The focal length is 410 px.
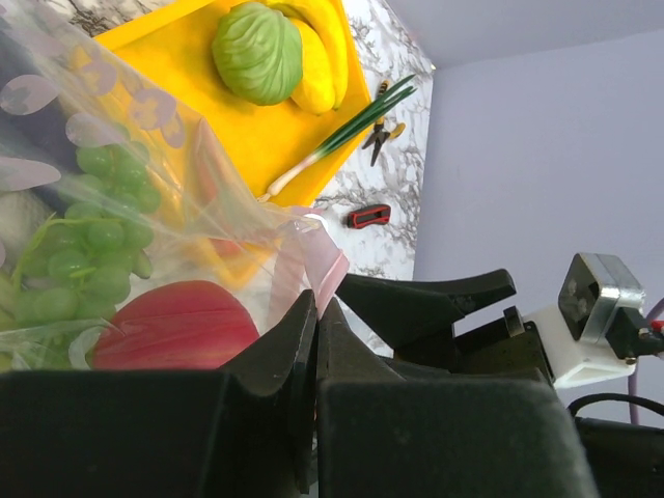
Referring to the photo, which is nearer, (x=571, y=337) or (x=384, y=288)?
(x=571, y=337)

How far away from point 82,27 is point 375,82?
0.51 m

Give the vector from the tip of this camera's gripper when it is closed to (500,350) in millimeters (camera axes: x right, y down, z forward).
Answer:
(107, 40, 97)

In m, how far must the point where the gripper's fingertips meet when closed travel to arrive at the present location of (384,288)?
0.13

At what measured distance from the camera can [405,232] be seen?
903 mm

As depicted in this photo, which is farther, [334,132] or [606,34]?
[606,34]

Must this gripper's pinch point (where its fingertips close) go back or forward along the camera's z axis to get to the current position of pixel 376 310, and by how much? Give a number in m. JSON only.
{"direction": "forward", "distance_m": 0.132}

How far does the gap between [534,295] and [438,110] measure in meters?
0.49

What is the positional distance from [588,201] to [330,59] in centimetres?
60.3

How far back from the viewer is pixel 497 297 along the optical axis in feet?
0.88

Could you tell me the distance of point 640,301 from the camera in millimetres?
206

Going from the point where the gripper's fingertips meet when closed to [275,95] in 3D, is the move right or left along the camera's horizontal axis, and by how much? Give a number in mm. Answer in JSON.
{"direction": "left", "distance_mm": 57}

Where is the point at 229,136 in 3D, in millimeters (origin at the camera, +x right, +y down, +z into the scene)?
(-121, -136, 467)

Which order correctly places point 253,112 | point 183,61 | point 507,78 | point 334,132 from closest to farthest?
point 183,61 < point 253,112 < point 334,132 < point 507,78

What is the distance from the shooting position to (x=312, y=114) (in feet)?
1.93

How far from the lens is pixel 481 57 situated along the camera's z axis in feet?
3.04

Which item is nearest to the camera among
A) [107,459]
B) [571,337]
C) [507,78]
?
[107,459]

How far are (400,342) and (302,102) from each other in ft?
1.18

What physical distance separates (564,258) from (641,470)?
686mm

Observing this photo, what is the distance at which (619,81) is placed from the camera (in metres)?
0.79

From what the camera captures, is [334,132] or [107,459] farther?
[334,132]

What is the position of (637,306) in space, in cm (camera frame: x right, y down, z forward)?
(15.7, 2.7, 20.8)

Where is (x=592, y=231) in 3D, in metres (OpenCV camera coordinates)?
(0.511, -0.044, 0.796)

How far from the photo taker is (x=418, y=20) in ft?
2.68

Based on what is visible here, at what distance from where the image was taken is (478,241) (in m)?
0.91

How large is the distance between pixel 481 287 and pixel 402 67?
27.19 inches

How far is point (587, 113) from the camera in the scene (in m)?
0.82
